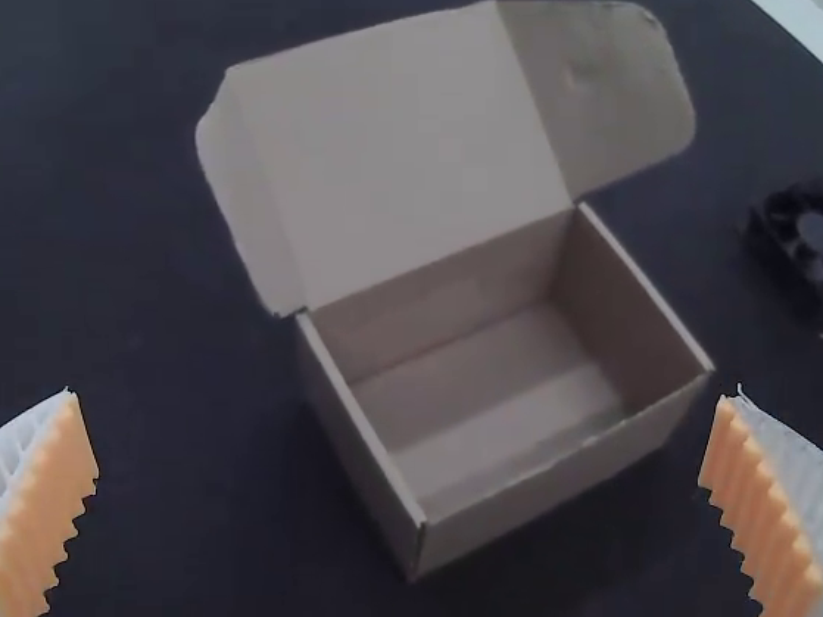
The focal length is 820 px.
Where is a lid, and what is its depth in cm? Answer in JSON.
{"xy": [370, 153], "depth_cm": 41.2}
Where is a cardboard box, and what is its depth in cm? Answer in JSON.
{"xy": [399, 168], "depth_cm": 41.7}
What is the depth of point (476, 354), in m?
0.490
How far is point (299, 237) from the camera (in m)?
0.398
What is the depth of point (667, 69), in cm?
39.9
